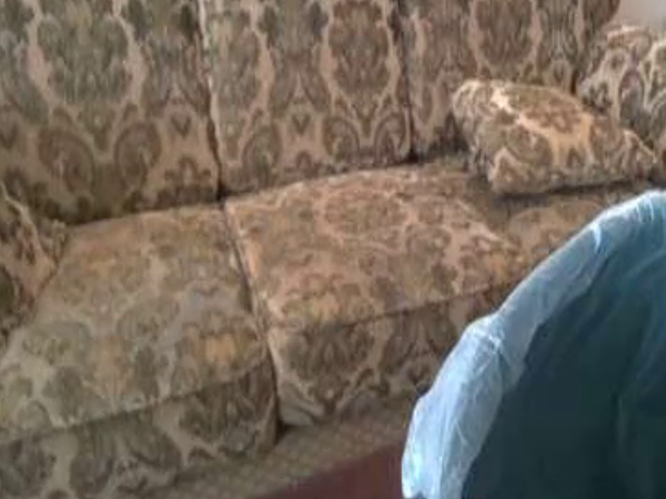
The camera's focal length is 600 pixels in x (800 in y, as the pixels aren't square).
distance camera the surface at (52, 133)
1.47 meters.
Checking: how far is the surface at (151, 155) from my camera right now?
1.54 meters.
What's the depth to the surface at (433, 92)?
1.72 meters.
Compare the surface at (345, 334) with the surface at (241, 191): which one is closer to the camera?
The surface at (345, 334).
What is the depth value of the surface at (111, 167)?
1.52 meters.
